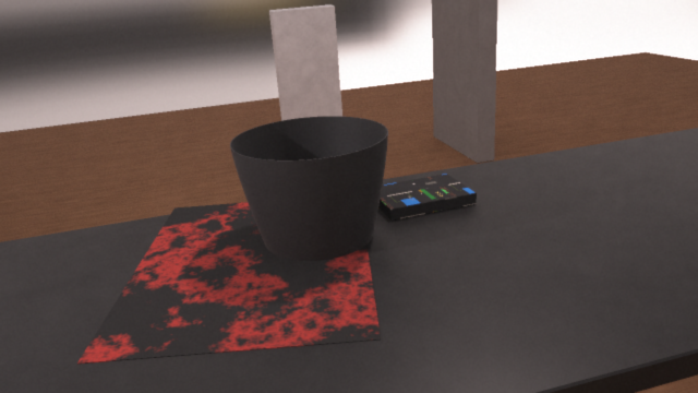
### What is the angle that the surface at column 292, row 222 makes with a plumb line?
12 deg

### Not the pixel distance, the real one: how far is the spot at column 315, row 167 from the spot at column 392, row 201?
21.1 cm

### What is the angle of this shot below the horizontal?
22 deg

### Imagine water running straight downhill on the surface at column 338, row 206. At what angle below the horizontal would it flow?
79 deg

